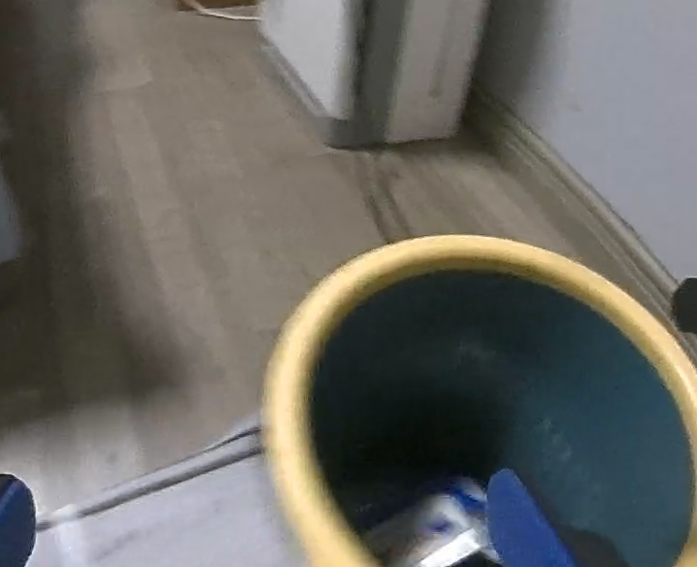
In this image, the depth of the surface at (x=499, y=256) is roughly 36.6 centimeters.
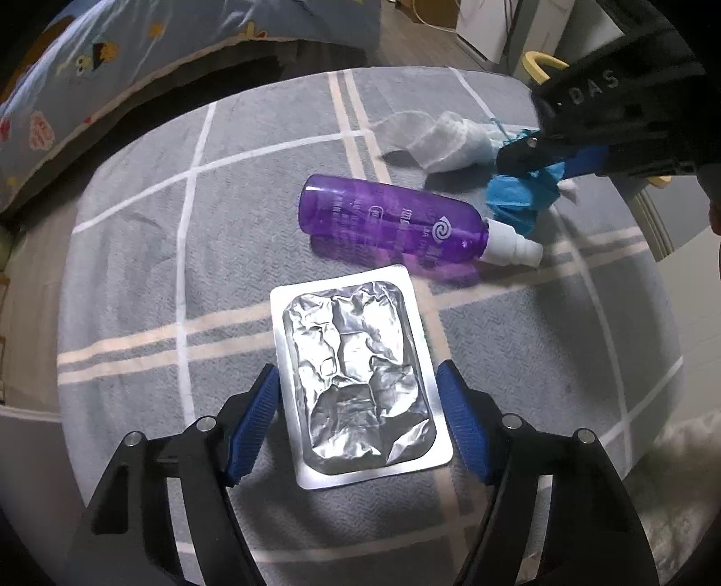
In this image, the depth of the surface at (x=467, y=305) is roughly 13.3 centimeters.
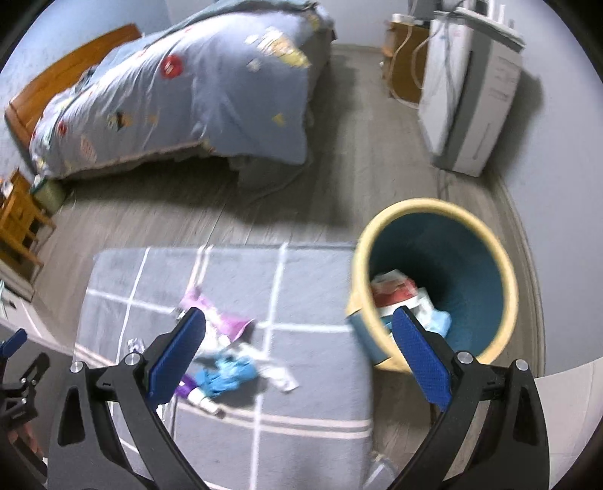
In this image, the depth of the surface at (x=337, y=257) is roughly 31.1 centimeters.
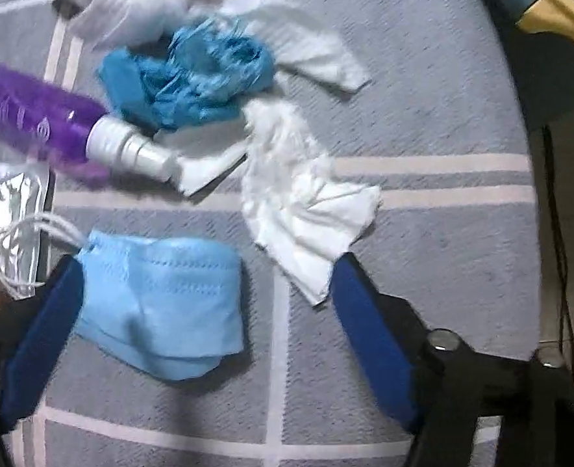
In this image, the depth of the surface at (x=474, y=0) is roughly 17.6 centimeters.
